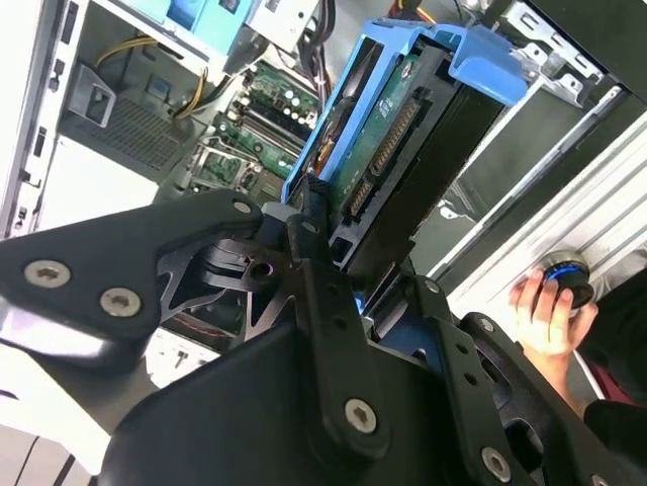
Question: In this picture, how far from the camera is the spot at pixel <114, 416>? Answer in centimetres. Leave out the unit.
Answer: 6.0

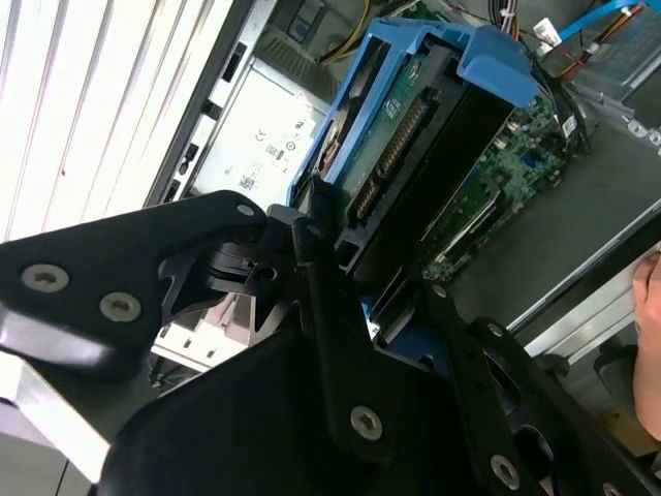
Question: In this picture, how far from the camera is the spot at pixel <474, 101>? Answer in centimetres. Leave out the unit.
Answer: 10.4

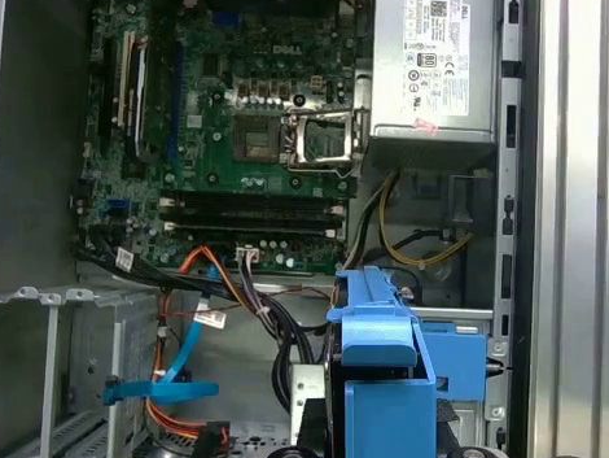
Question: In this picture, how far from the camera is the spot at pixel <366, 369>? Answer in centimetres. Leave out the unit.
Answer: 12.0

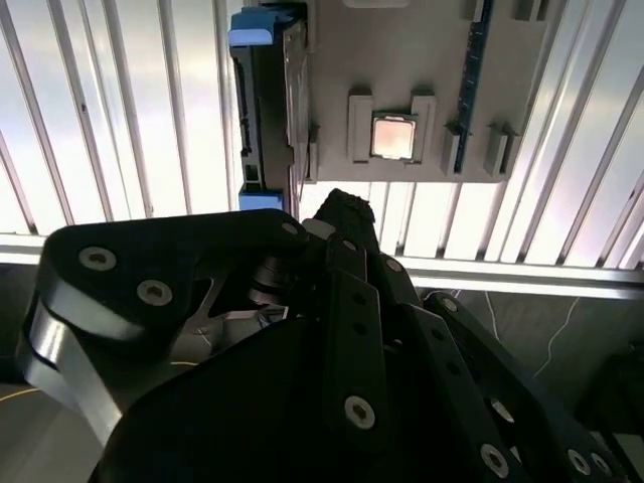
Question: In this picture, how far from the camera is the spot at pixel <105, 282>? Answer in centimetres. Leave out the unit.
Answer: 7.0

